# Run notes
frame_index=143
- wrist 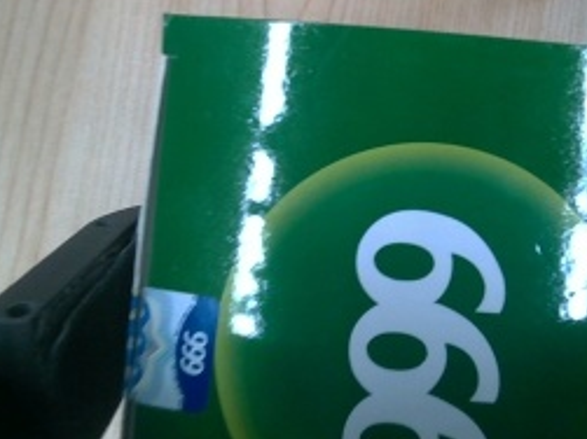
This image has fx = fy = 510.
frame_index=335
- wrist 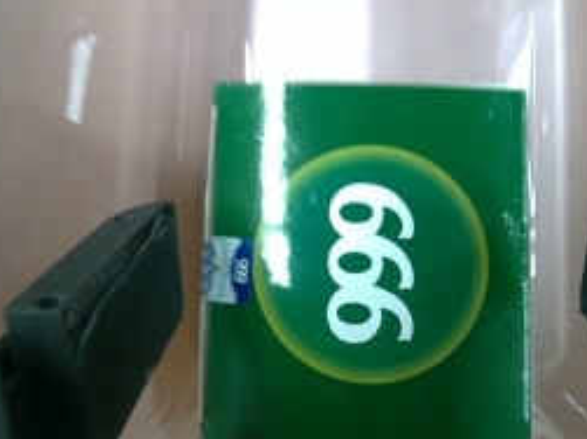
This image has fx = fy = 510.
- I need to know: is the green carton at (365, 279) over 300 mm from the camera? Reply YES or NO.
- NO
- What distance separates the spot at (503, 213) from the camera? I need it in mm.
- 116 mm
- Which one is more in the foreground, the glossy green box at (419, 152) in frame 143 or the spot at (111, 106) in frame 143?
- The glossy green box at (419, 152) in frame 143
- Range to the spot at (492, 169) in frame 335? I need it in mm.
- 118 mm
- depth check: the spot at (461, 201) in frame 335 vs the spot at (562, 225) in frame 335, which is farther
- The spot at (562, 225) in frame 335
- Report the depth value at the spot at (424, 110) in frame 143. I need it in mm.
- 61 mm
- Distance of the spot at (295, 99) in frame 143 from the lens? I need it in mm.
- 62 mm
